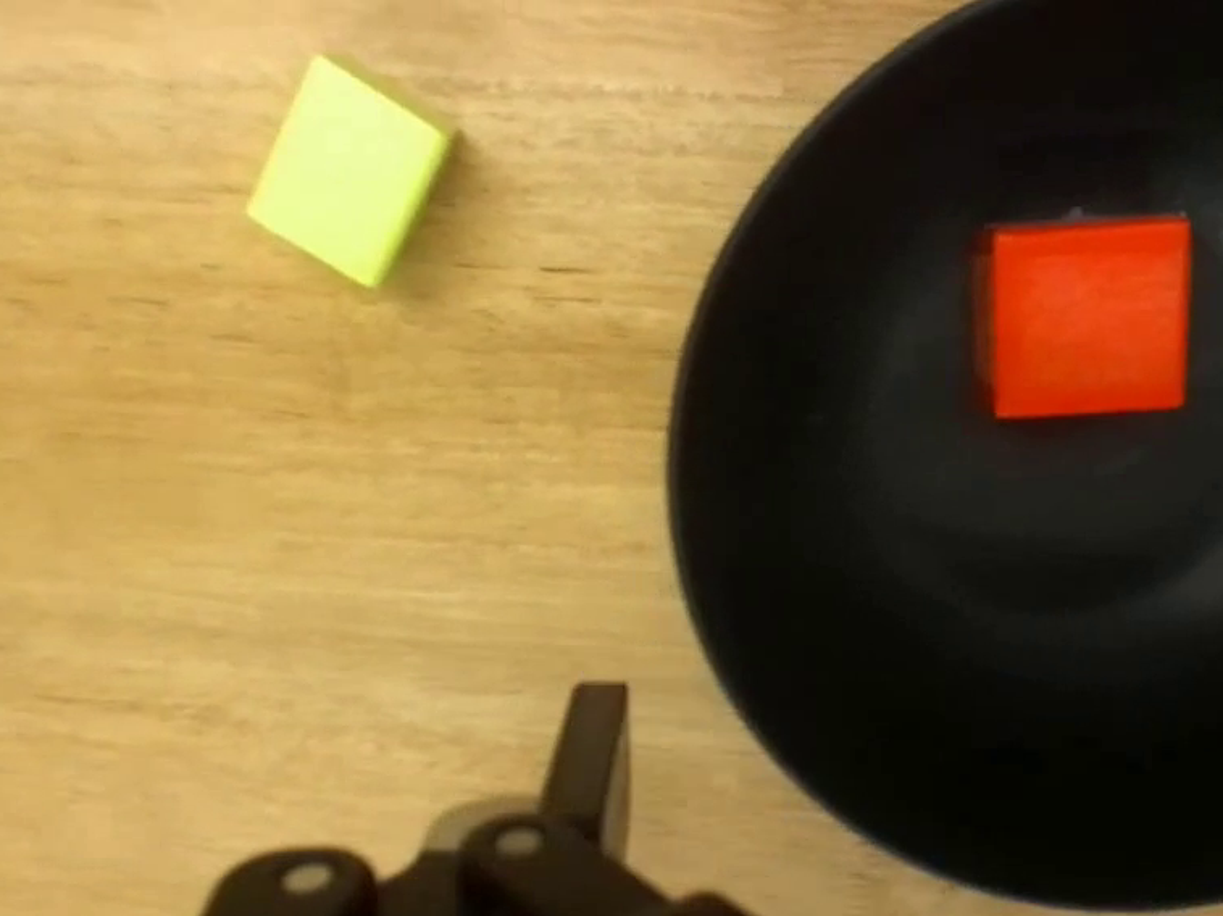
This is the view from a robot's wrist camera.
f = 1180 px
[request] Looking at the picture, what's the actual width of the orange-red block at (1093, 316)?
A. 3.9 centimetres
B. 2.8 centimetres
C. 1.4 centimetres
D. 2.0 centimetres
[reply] A
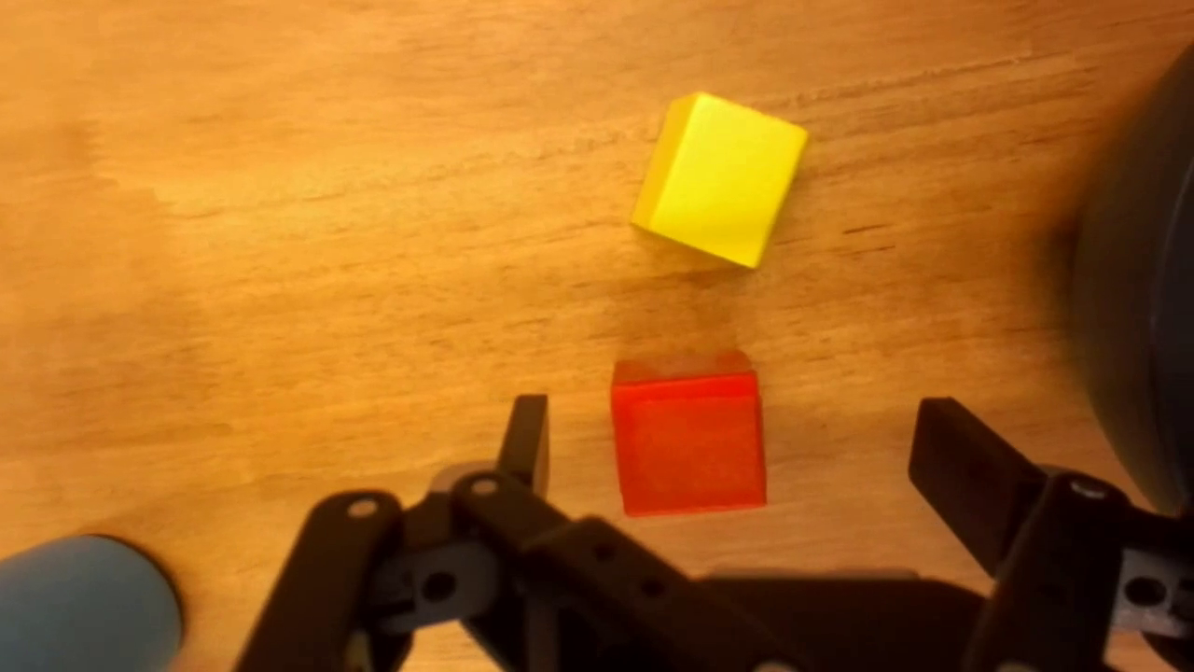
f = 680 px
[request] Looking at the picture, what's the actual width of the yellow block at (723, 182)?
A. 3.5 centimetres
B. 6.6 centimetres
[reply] A
